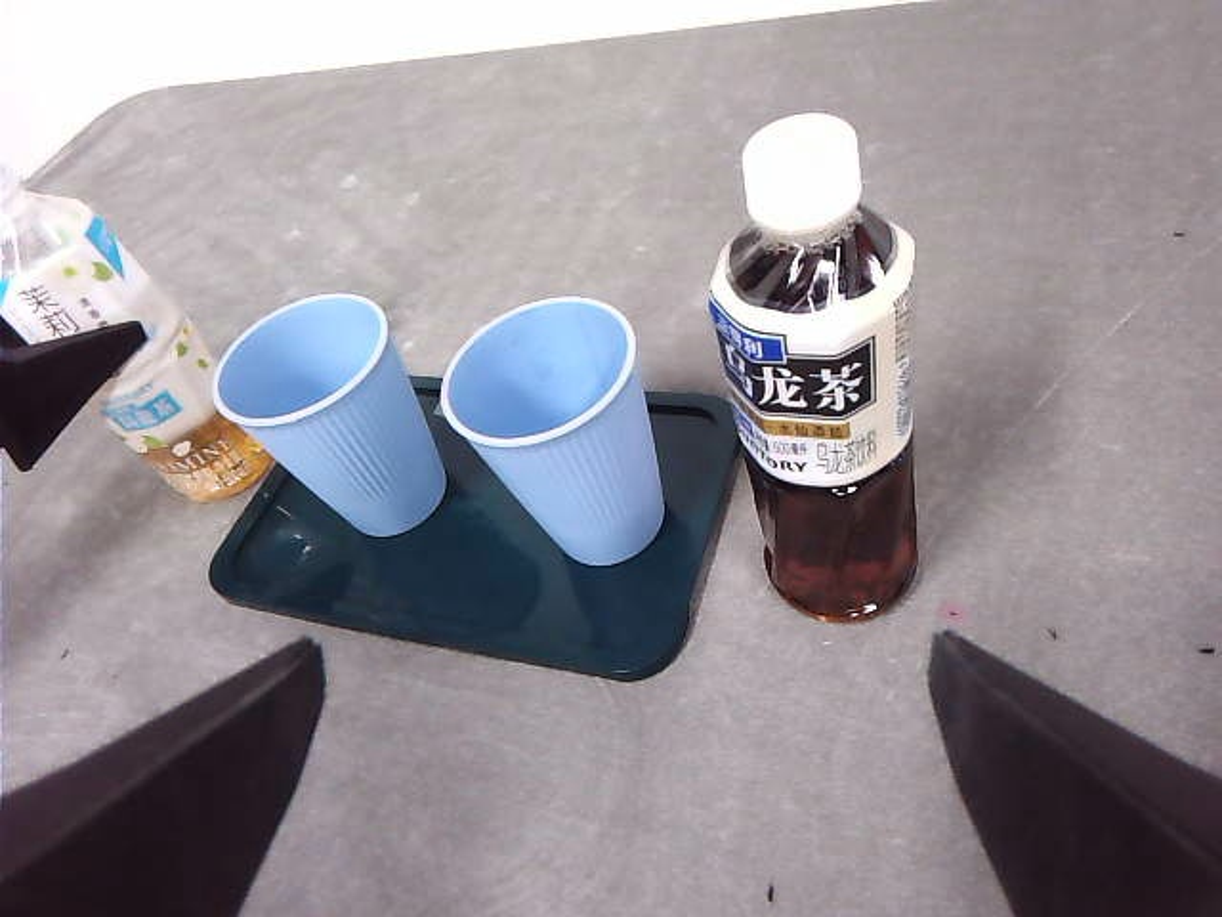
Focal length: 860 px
Looking at the dark bottle located at (x=808, y=300), how wide is it in meters? Reply in plain English. -> That'd be about 0.056 m.
What's the distance from my viewpoint to the dark bottle located at (x=808, y=300) in meters? Reply in plain English. -> The camera is 0.240 m from the dark bottle located at (x=808, y=300).
